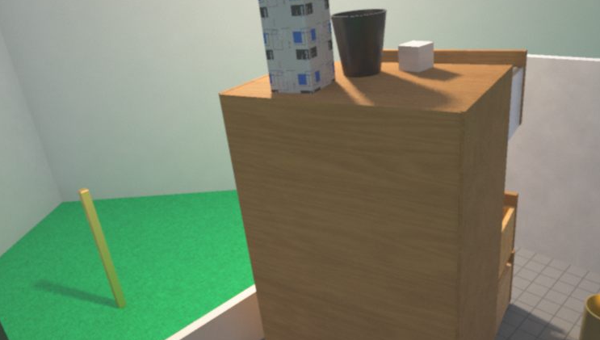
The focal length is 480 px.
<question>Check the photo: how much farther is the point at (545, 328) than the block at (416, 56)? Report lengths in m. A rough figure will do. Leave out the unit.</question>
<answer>0.27</answer>
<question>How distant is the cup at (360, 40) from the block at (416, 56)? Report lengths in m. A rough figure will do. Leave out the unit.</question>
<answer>0.08</answer>
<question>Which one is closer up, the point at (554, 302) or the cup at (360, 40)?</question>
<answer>cup at (360, 40)</answer>
